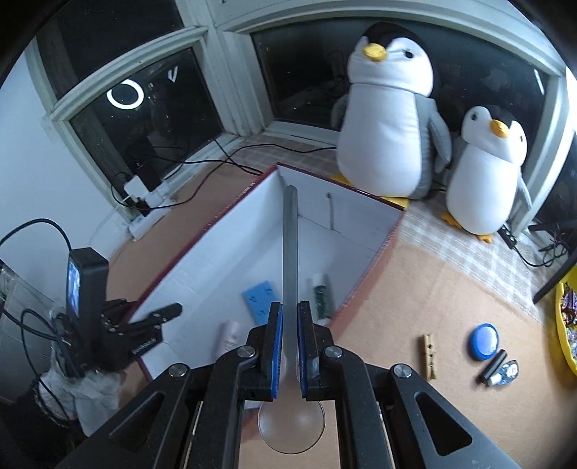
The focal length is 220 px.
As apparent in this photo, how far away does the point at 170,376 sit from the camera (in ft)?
0.198

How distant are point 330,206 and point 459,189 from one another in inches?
8.06

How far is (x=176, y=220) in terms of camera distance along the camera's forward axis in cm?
44.2

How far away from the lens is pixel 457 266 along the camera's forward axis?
0.870 ft

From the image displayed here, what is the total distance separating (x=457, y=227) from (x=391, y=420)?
14.37 inches

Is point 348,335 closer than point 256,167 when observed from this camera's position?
Yes

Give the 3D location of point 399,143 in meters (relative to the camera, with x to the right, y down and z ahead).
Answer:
(0.155, -0.151, 0.260)

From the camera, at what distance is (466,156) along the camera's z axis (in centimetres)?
22.0

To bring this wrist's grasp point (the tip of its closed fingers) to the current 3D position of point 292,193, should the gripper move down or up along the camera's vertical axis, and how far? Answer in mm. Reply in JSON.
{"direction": "up", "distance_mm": 75}

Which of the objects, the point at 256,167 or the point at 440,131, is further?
the point at 256,167

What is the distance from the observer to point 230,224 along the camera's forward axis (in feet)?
0.937

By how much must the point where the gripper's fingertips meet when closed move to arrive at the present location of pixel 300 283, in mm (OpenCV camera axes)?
(14, 8, 173)

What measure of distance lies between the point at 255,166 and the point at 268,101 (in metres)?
0.228

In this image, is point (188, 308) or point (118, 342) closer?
point (118, 342)

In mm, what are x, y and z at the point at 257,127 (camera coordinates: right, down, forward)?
(-95, -361, 581)

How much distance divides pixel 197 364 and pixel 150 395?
25.1 centimetres

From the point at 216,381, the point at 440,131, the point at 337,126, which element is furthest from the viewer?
the point at 337,126

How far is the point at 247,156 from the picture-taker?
0.525 metres

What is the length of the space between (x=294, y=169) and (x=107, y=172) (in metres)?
0.453

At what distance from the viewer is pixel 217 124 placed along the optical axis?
0.565 metres

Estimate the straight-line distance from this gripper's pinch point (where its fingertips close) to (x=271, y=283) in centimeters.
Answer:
18.3

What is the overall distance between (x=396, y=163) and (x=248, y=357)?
1.039 feet

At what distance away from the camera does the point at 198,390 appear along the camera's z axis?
6.3cm

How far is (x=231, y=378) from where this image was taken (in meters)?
0.063

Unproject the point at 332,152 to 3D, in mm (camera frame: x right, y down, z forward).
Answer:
(99, -226, 470)

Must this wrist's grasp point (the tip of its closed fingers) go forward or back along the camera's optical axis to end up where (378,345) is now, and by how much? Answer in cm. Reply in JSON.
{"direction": "forward", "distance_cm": 10.6}

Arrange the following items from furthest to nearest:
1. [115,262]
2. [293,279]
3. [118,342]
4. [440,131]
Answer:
[115,262]
[440,131]
[118,342]
[293,279]
